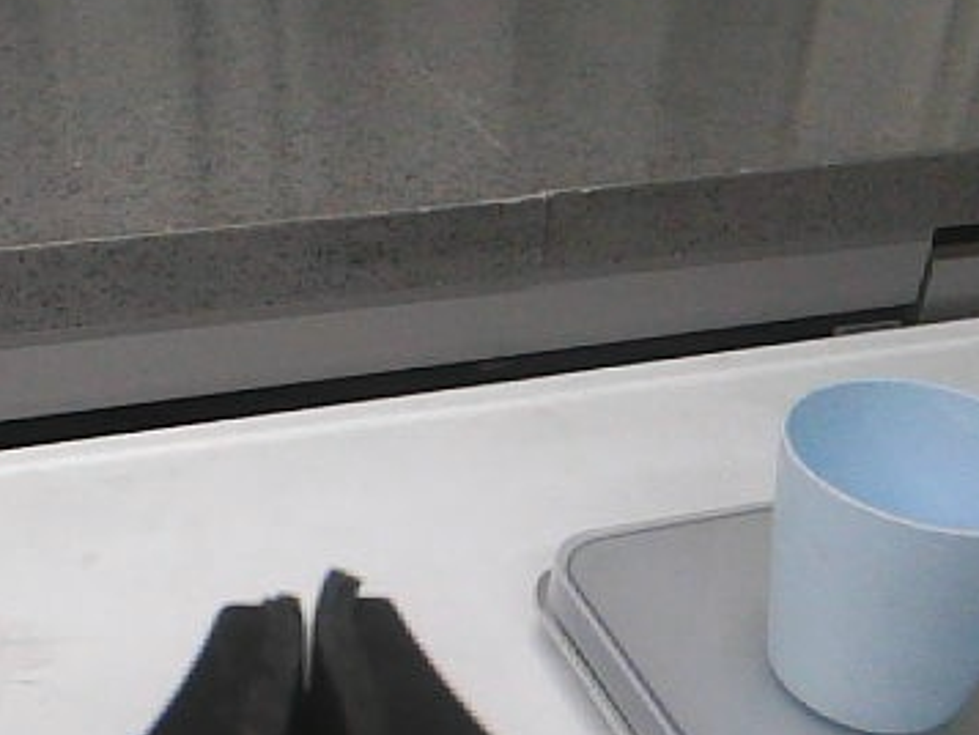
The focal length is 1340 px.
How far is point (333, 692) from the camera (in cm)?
10.3
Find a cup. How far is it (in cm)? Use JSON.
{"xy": [909, 563], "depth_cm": 34.9}
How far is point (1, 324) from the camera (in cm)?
54.8
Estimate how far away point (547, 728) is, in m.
0.442
